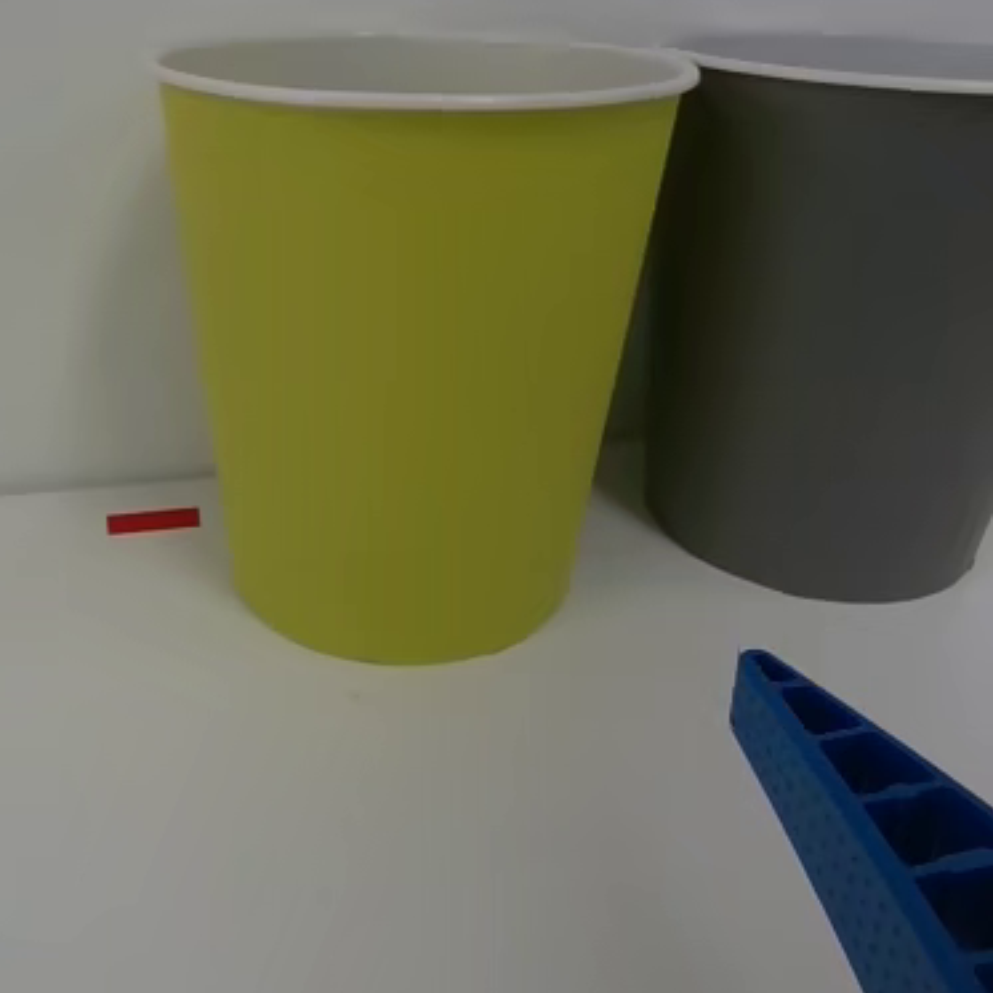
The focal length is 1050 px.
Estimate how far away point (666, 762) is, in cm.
37.9
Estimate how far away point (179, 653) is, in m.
0.435
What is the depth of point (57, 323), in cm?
52.1
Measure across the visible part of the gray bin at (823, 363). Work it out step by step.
Physical size: about 28.1 cm
Edge pixels: (821, 38), (821, 597)
Apparent size = 597 - 38 = 559 px
